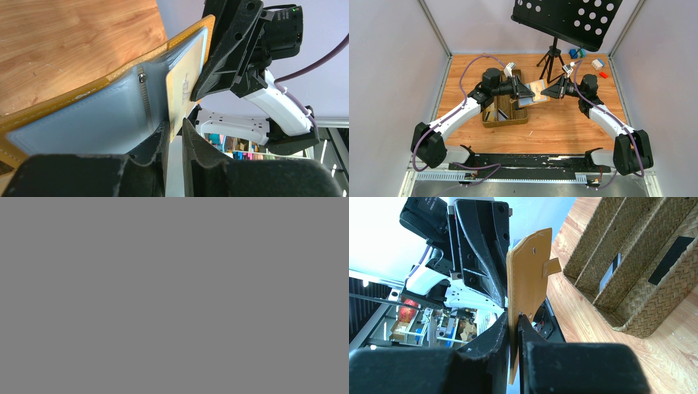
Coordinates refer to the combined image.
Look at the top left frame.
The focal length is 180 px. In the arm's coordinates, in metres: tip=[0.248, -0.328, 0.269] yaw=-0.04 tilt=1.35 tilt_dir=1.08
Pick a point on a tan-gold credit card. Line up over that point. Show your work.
Tan-gold credit card: pixel (184, 77)
Going straight down, the gripper lands at: (24, 124)
Gap right in the image ≈ -0.017 m (as if seen from straight overhead; perspective puts the point's pixel right of the landing spot)
Gap up in the image ≈ 0.030 m
Image right, in the arm's axes = (cos(yaw), sin(yaw)) = (cos(-0.04), sin(-0.04)) = (0.999, -0.040)
Image up, in the arm's axes = (-sin(yaw), cos(yaw)) = (0.040, 0.999)
Move = gap right × image right + gap up × image up = -0.017 × (0.999, -0.040) + 0.030 × (0.040, 0.999) = (-0.016, 0.031) m
Target = tip + move = (0.248, -0.328) + (-0.016, 0.031) = (0.232, -0.297) m
Distance to move = √((-0.016)² + 0.031²) = 0.035 m
Already lined up (within 0.02 m)? 0.035 ≥ 0.02, so no
